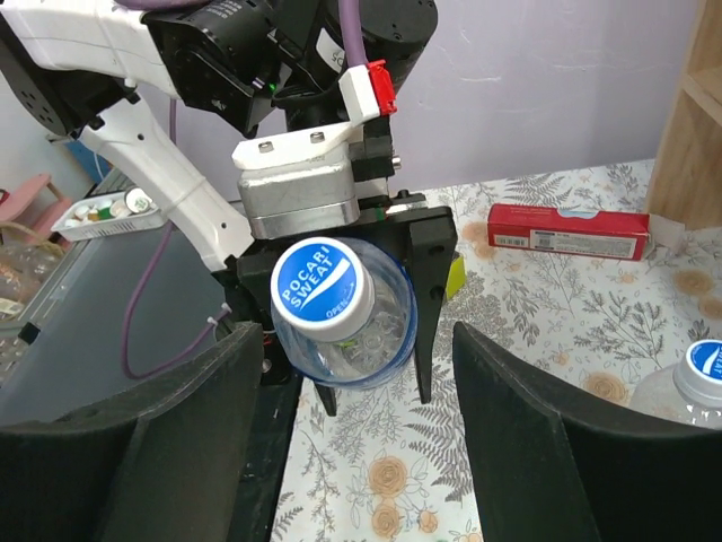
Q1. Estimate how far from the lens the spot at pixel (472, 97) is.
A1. approximately 0.68 m

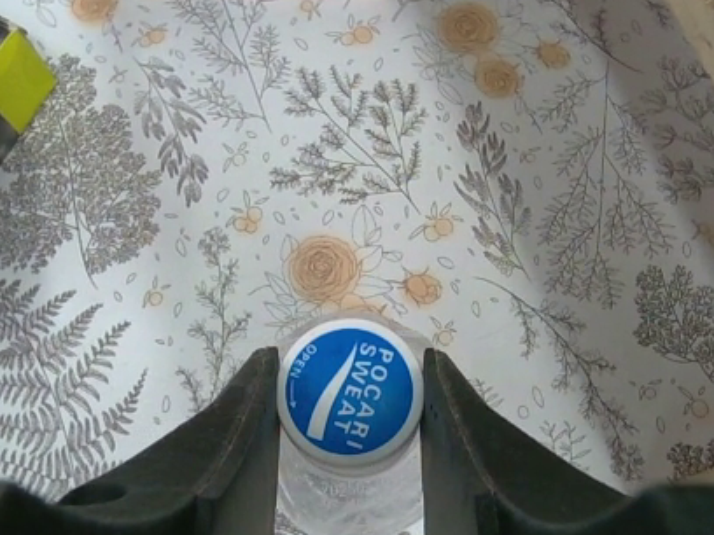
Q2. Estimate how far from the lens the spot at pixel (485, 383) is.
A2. approximately 0.36 m

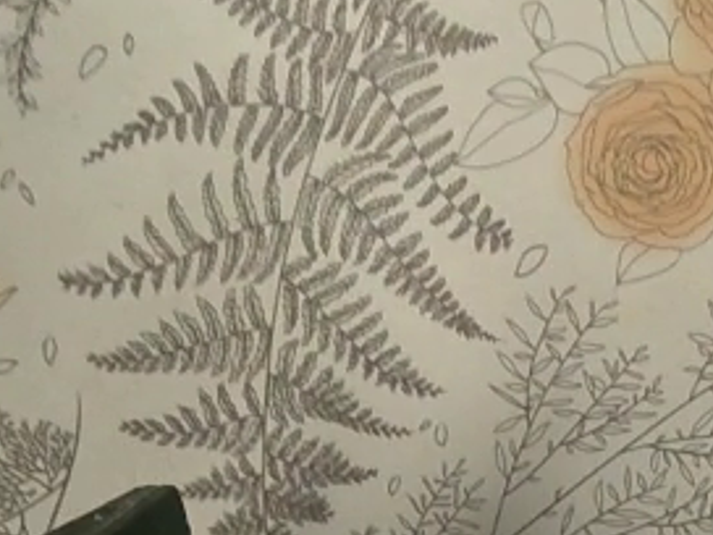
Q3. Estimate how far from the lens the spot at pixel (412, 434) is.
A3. approximately 0.24 m

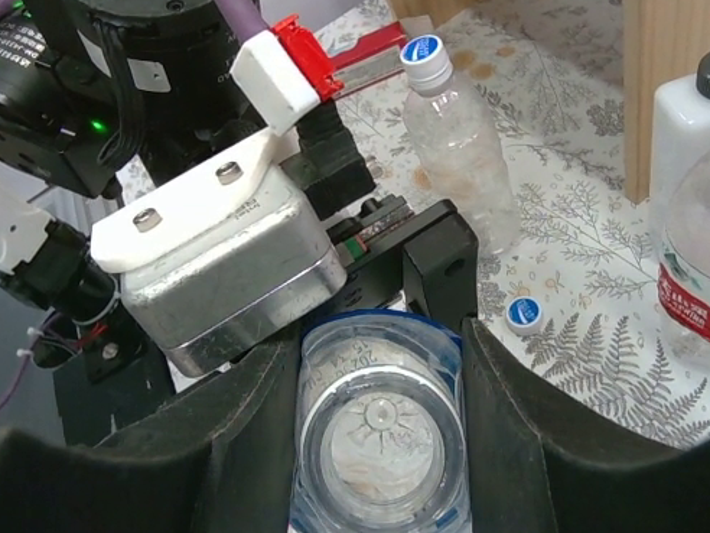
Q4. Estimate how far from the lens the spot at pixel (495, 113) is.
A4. approximately 0.61 m

